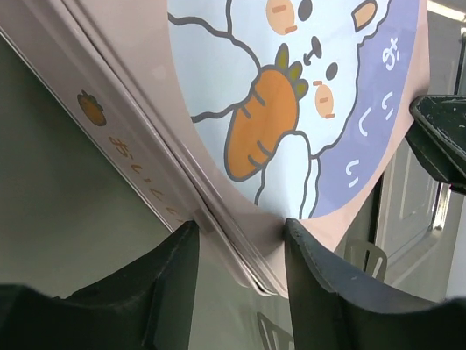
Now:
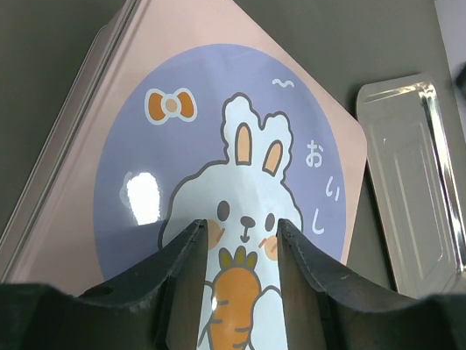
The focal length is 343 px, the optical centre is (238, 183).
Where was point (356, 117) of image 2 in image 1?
hidden
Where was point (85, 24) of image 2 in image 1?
out of view
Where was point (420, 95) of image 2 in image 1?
[462, 31]
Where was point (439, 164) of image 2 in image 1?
hidden
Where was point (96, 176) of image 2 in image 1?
out of view
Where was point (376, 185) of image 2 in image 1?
hidden
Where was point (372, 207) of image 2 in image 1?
hidden
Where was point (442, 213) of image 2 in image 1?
hidden
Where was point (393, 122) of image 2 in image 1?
[431, 43]
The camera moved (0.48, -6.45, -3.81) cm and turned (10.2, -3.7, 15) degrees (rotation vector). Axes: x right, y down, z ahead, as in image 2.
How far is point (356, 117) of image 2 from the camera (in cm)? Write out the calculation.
In image 1: hidden, so can't triangulate
Estimated depth: about 36.3 cm
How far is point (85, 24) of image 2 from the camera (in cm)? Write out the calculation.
In image 1: out of view, so can't triangulate
Estimated depth: about 18.7 cm
